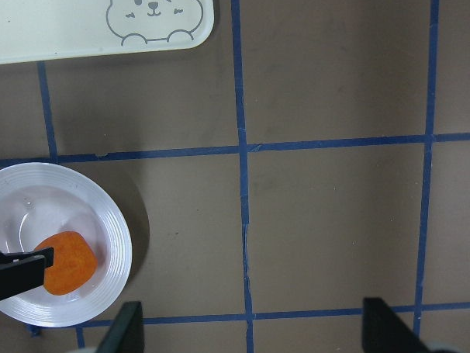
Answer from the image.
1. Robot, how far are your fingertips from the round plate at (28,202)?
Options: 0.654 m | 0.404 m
0.404 m
